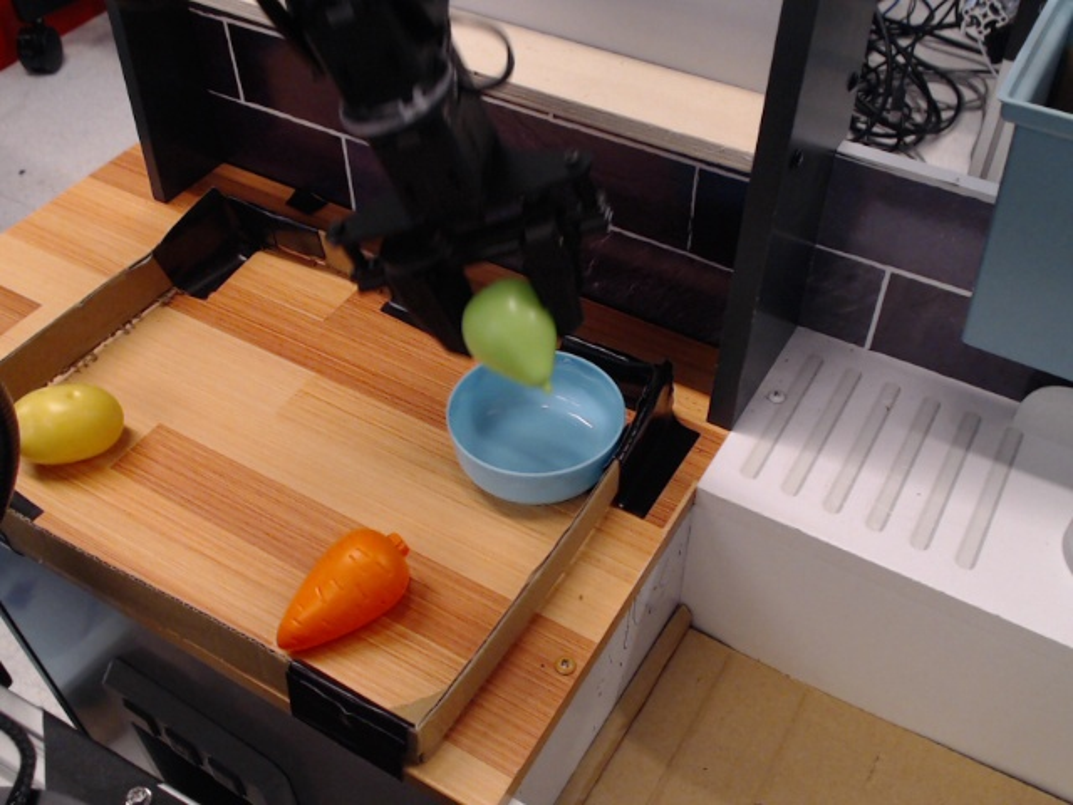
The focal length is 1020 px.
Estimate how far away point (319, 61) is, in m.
0.325
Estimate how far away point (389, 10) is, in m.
0.302
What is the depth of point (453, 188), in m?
0.346
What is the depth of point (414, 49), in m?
0.313
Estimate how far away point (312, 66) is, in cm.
32.3
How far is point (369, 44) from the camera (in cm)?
30.9
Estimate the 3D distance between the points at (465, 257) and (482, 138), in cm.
4.3
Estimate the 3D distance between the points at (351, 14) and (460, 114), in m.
0.054
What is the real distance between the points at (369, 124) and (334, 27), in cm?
3.1
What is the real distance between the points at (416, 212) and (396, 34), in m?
0.065
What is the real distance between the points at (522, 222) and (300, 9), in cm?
10.3
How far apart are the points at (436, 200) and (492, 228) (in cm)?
3.0
